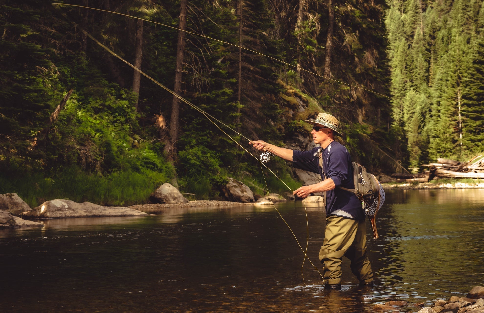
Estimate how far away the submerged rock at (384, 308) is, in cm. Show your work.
Opposite edges: (372, 310), (396, 308)
True size ≈ 20.6 cm
Size in pixels = sqrt((396 - 372)^2 + (310 - 308)^2) = 24 px
Focal length ≈ 540 px
Distance from the camera = focal length * true size / size in pixels = 540 * 20.6 / 24 = 463.5 cm
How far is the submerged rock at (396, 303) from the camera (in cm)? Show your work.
Opposite edges: (385, 303), (408, 303)
True size ≈ 20.4 cm
Size in pixels = 408 - 385 = 23 px
Distance from the camera = focal length * true size / size in pixels = 540 * 20.4 / 23 = 479.0 cm
